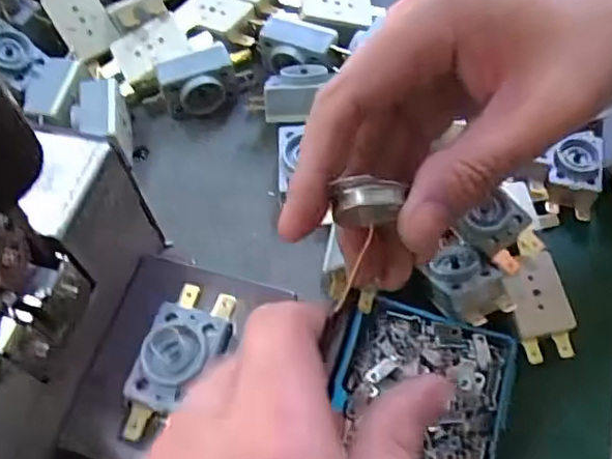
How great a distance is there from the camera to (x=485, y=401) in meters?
0.249

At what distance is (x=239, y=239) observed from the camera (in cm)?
28.1

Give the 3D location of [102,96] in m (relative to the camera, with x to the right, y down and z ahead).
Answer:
(-0.100, -0.065, 0.297)

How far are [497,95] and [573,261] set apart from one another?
0.157 metres

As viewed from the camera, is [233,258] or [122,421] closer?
[122,421]

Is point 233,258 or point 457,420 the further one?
point 233,258

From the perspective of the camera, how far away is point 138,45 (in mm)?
311

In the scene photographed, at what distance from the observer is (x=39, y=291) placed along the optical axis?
194mm

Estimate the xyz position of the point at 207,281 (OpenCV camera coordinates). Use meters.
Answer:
(-0.040, 0.021, 0.244)

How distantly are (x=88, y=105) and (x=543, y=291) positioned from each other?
23.5cm

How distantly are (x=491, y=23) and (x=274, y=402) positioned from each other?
0.124 metres

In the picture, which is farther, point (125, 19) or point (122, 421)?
point (125, 19)

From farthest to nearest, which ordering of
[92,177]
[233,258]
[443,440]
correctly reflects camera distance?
[233,258] → [443,440] → [92,177]

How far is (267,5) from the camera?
323 millimetres

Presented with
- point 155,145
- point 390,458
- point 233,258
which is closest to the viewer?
point 390,458

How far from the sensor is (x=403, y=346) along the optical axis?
0.265 meters

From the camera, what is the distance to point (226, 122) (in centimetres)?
31.5

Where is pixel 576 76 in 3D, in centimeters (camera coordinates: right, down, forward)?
(7.9, -4.5, 17.7)

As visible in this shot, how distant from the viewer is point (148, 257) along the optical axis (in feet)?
0.824

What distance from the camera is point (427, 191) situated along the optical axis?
0.587ft

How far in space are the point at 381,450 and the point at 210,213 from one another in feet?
0.541

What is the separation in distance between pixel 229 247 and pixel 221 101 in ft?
0.264

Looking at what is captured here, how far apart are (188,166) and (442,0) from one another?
167 millimetres
